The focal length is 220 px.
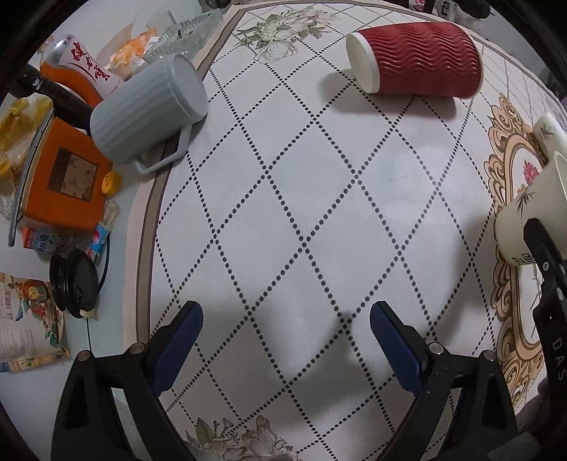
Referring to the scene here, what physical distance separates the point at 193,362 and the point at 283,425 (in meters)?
0.092

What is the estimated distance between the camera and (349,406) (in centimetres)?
12.5

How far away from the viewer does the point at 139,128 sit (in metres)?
0.139

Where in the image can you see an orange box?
(67, 177)

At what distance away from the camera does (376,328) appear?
10.2 cm

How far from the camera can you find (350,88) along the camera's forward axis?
162mm

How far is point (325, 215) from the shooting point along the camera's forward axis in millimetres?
150

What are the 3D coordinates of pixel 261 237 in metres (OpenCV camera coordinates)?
(-0.017, -0.002, 0.155)

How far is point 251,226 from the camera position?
0.158m

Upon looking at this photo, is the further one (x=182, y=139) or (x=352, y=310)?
(x=182, y=139)

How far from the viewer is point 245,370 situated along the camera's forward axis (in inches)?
5.64

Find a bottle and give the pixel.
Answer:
[78, 67]

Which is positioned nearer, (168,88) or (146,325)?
(168,88)

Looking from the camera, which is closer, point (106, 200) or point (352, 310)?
point (352, 310)

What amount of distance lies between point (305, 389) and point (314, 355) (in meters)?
0.031

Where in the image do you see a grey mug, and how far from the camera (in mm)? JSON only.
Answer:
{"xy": [149, 106], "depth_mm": 127}

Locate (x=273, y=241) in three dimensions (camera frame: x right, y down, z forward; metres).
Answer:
(-0.008, 0.001, 0.154)

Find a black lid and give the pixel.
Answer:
(73,287)

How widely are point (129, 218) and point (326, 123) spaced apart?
0.211 meters

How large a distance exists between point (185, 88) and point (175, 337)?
0.591ft

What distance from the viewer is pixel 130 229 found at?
0.182 m
